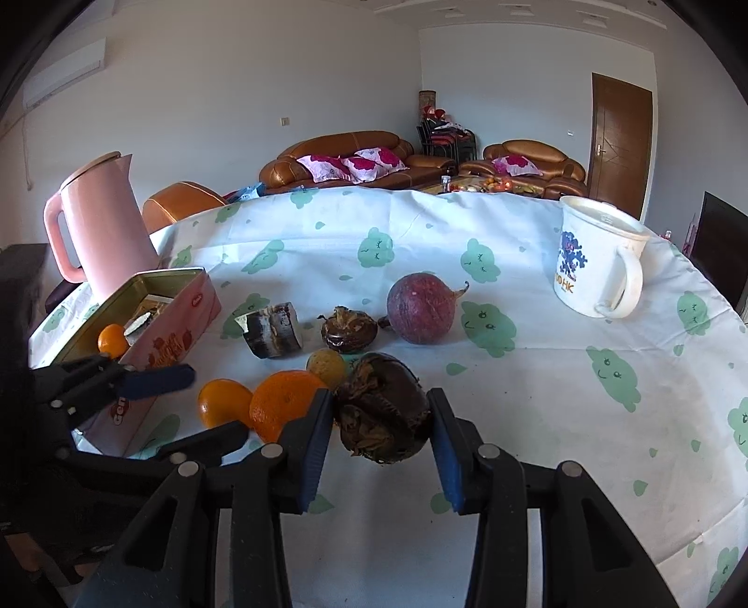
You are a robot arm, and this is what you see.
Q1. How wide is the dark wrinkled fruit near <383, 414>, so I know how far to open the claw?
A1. 3.6 cm

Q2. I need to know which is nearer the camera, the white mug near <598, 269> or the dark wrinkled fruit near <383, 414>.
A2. the dark wrinkled fruit

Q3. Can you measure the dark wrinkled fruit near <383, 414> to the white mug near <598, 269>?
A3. 22.5 cm

